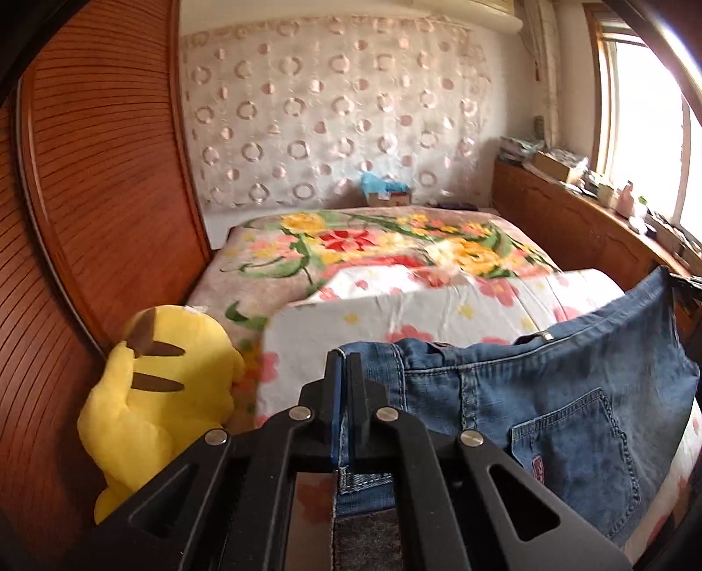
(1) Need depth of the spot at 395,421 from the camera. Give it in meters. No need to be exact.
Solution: 0.07 m.
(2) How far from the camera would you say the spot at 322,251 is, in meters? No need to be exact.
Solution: 1.02 m.
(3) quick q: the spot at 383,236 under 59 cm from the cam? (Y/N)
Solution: N.
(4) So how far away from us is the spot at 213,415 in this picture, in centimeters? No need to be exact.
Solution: 39 cm.
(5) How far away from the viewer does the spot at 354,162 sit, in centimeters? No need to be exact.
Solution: 176 cm.
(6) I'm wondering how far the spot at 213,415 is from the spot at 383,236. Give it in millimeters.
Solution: 925 mm.
